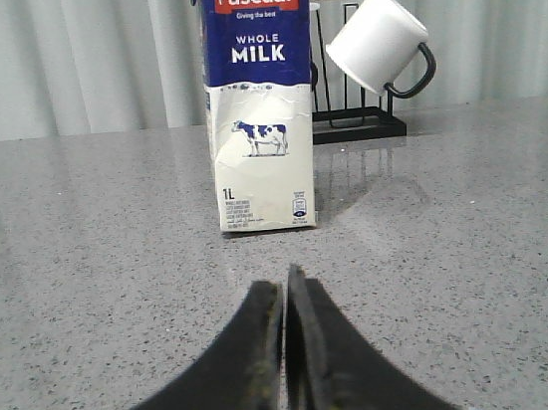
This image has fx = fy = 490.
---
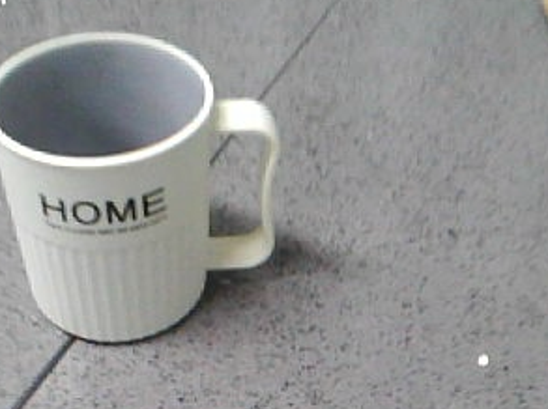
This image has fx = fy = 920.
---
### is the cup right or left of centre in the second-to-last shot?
Right

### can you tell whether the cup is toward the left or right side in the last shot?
Left

